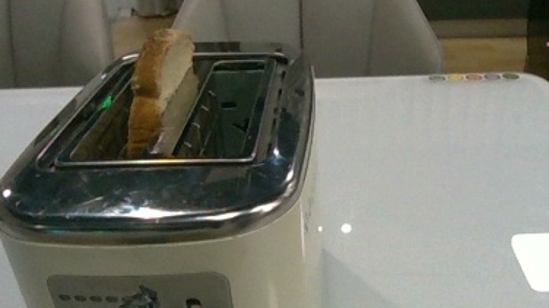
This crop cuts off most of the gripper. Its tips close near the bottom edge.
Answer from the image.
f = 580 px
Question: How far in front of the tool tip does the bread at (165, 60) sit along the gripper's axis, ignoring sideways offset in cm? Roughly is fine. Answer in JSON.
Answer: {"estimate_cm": 25}

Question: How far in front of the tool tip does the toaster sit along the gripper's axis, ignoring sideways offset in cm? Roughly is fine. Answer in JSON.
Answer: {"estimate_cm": 13}

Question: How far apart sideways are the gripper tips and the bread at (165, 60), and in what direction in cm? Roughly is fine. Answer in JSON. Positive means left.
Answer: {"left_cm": 10}

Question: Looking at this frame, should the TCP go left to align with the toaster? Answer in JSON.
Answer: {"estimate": true}

